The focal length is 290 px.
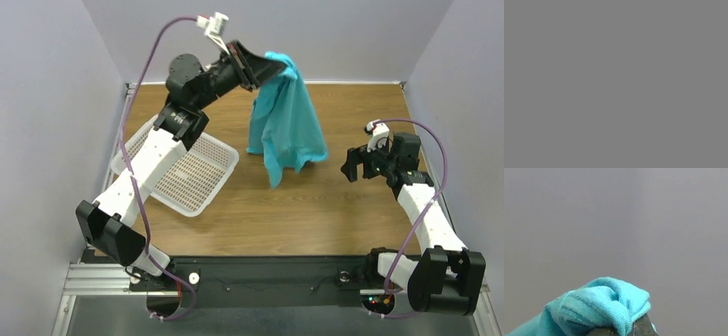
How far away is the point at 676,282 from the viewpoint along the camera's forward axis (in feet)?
2.461

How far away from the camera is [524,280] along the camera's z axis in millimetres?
825

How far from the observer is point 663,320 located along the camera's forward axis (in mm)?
768

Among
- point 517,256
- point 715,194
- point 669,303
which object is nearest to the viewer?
point 715,194

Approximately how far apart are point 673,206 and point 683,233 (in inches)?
2.88

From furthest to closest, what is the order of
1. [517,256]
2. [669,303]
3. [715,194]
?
[517,256] > [669,303] > [715,194]

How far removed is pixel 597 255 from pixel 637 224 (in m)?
0.134

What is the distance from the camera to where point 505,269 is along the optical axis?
2.723 ft

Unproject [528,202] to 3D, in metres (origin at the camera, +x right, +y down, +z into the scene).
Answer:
(-0.230, -0.126, 0.794)

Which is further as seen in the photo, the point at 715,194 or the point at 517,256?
the point at 517,256

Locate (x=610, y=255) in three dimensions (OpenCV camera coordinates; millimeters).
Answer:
(-14, 11, 773)

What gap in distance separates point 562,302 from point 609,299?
0.061 ft

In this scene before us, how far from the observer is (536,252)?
808 millimetres

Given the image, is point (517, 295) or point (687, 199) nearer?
point (687, 199)

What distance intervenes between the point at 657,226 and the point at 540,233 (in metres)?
0.314

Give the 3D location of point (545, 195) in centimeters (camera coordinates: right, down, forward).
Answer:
(-18.1, -14.6, 78.3)

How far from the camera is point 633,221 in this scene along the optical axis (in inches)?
29.58

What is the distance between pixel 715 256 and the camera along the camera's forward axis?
0.724m

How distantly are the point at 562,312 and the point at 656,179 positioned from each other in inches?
25.98

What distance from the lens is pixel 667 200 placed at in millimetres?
730

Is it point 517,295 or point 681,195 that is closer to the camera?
point 681,195

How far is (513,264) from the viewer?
82.4 cm

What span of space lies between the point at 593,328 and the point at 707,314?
0.700 m
